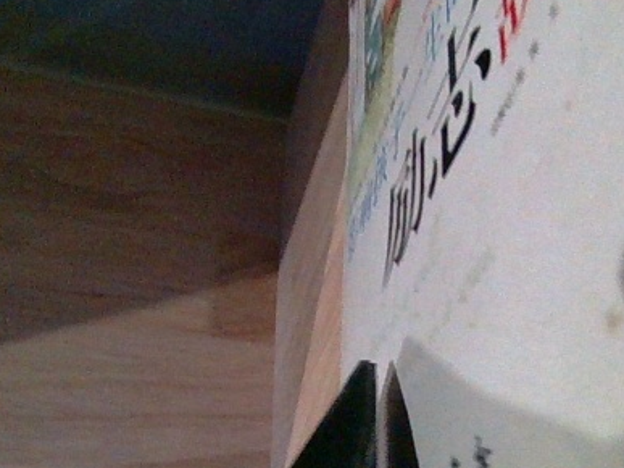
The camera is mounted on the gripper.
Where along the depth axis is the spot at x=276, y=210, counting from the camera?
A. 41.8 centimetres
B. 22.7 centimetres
A
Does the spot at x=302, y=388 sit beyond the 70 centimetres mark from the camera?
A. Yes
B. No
B
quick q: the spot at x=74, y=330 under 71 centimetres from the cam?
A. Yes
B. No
A
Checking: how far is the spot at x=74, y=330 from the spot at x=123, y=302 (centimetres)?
2.8 centimetres
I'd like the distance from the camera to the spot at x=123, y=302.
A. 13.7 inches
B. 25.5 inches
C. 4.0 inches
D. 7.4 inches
A
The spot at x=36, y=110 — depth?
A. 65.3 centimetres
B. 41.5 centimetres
B
